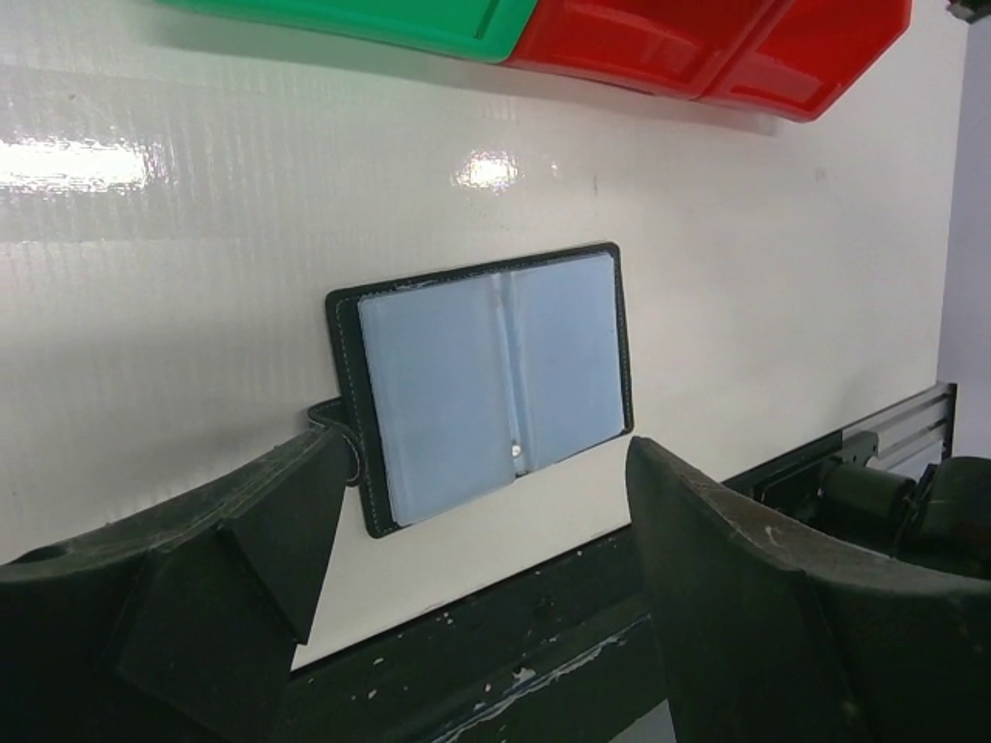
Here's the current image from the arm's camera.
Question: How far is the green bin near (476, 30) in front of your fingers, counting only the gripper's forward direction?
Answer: 14.6 centimeters

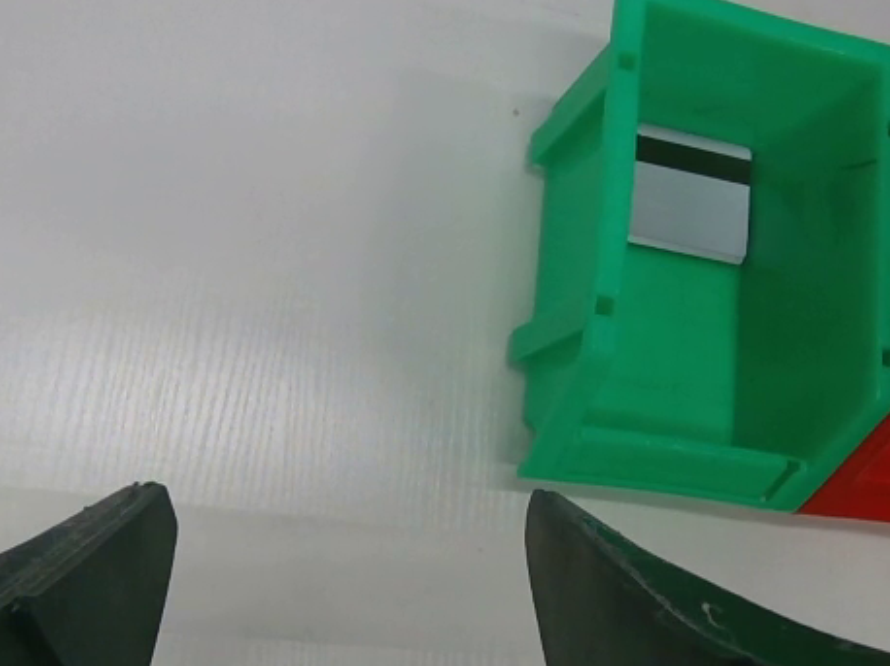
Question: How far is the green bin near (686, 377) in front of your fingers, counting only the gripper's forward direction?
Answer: 14.6 centimeters

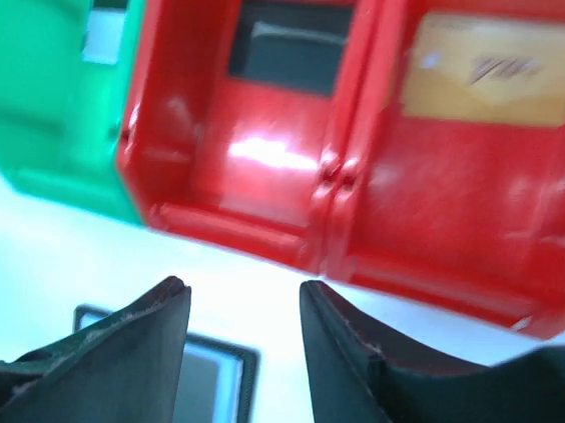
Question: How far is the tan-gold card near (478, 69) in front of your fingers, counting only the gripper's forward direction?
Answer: 13.7 centimeters

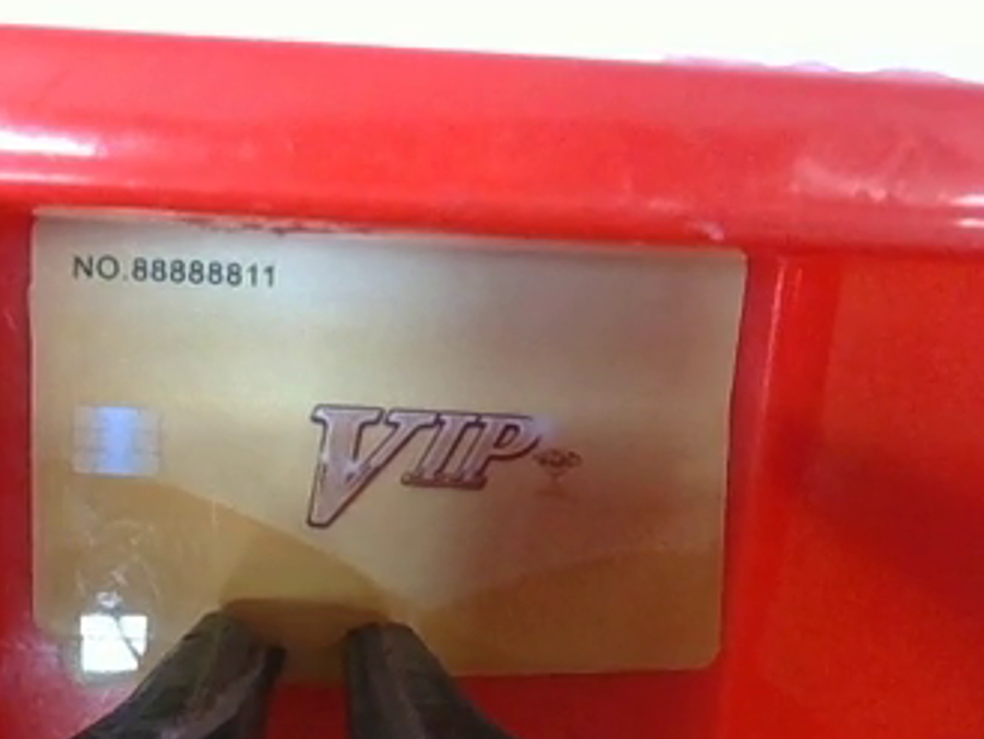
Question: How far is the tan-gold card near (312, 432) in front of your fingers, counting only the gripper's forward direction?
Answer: 1.6 centimeters

